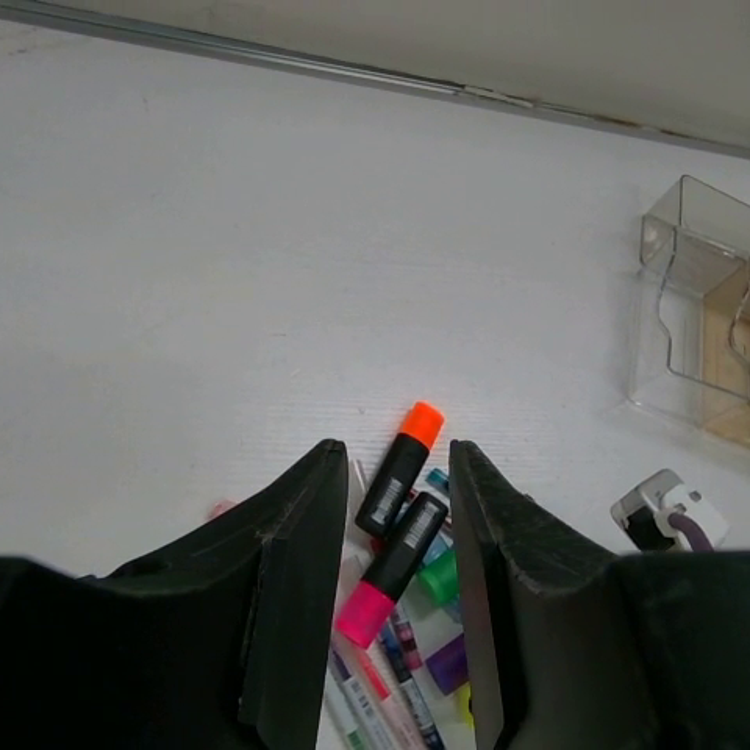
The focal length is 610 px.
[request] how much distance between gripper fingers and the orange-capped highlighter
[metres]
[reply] 0.272
